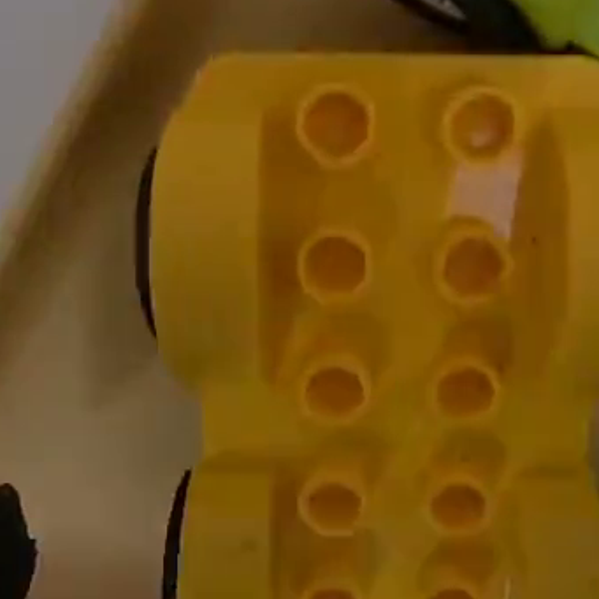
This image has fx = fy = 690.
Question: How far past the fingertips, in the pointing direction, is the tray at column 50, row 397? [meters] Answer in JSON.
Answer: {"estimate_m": 0.019}

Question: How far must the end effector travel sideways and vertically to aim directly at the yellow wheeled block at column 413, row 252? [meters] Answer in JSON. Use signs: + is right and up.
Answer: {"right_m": 0.008, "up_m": 0.040}

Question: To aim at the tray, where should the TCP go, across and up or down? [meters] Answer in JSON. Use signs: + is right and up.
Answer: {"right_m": -0.047, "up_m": 0.007}

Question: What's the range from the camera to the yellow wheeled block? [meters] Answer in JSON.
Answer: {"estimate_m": 0.080}

